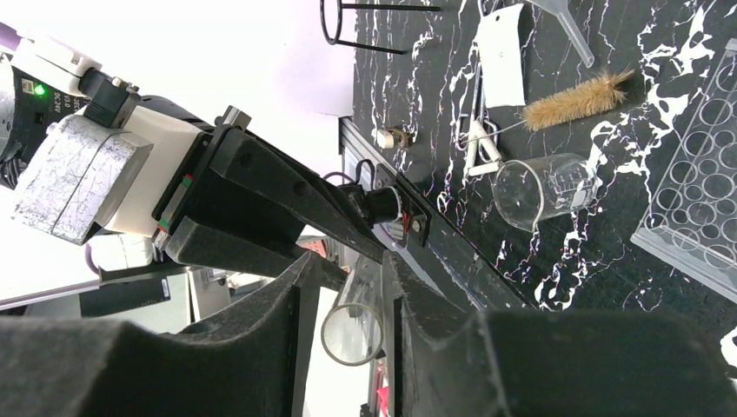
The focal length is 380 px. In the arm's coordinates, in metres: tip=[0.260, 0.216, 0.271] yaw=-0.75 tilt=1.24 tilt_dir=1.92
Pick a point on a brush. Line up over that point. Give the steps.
Brush: at (589, 99)
Spot straight below the gripper: (731, 178)
Gap right in the image ≈ -0.094 m
Gap up in the image ≈ 0.038 m
Image right, in the arm's axes = (cos(yaw), sin(yaw)) = (cos(-0.75), sin(-0.75)) = (0.732, -0.682)
Image up, in the arm's axes = (-sin(yaw), cos(yaw)) = (0.682, 0.732)
Move = gap right × image right + gap up × image up = -0.094 × (0.732, -0.682) + 0.038 × (0.682, 0.732) = (-0.043, 0.092) m
Goal = tip + move = (0.260, 0.216) + (-0.043, 0.092) = (0.217, 0.308) m
Length of the move = √((-0.043)² + 0.092²) = 0.102 m
Lined up to begin with (within 0.02 m)? 0.102 ≥ 0.02, so no
